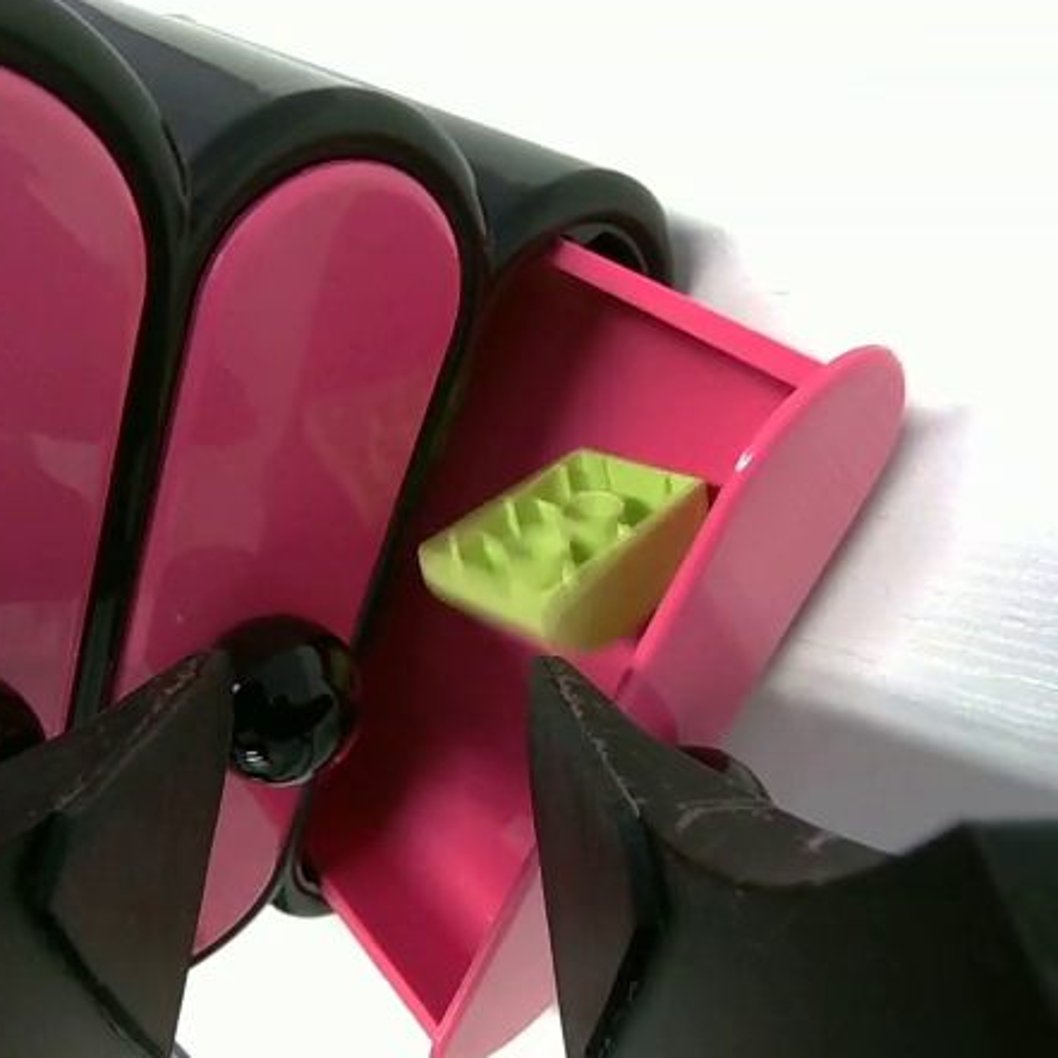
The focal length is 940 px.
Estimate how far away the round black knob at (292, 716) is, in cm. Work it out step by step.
Physical size ≈ 2.9 cm
Opposite edges: (286, 619), (297, 782)
Apparent size = √((297 - 286)² + (782 - 619)²) = 163 px
Depth = focal length × physical size / apparent size = 940 × 2.9 / 163 = 16.7 cm
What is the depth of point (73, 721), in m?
0.158
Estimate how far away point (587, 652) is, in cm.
15.3
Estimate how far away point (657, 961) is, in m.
0.067
